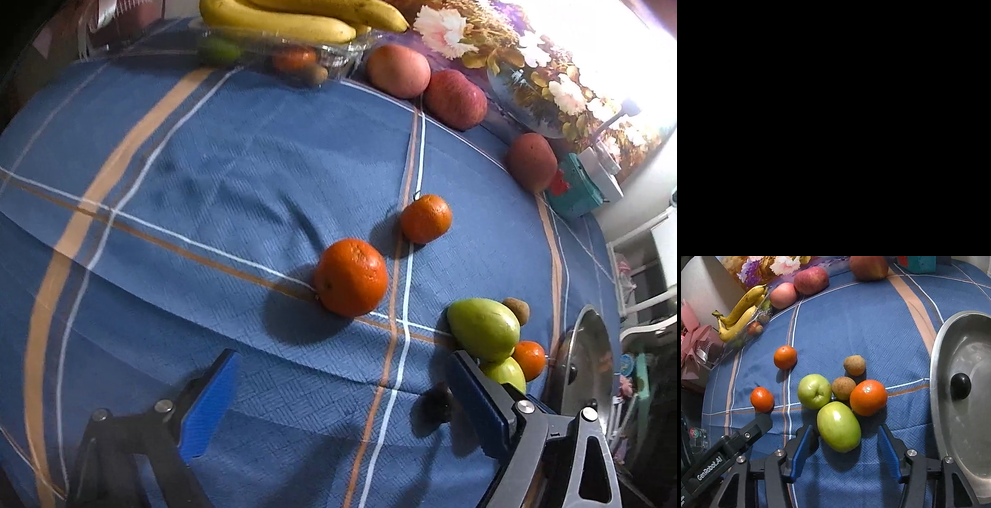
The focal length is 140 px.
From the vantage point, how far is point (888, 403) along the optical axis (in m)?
0.134

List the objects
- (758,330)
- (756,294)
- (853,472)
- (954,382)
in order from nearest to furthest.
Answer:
(954,382) < (853,472) < (756,294) < (758,330)

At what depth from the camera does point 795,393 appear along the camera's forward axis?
0.187 meters

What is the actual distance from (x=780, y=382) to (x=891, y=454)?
19.1cm

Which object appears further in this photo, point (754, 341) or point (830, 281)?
point (754, 341)

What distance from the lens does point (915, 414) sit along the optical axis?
0.119 m

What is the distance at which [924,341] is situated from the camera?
0.135m

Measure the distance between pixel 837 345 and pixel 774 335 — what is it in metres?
0.161

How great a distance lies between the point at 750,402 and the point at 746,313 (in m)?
0.220

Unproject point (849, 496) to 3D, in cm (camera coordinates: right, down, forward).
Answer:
(1.3, 13.0, 11.3)

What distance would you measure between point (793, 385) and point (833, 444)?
0.111 meters

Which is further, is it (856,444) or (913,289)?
(913,289)

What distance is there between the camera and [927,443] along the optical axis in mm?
104

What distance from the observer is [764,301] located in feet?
0.872

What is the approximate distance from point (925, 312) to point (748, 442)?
0.264m

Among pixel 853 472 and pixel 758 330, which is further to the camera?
pixel 758 330

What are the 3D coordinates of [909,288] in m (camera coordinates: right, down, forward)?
(0.122, -0.167, 0.168)

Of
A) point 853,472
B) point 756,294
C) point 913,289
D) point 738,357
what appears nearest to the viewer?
point 853,472

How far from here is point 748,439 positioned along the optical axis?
0.329 feet

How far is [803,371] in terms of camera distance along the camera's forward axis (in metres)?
0.194

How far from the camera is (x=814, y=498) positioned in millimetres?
126

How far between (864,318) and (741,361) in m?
0.325

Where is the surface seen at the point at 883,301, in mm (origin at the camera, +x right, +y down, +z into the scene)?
(73, -129, 178)
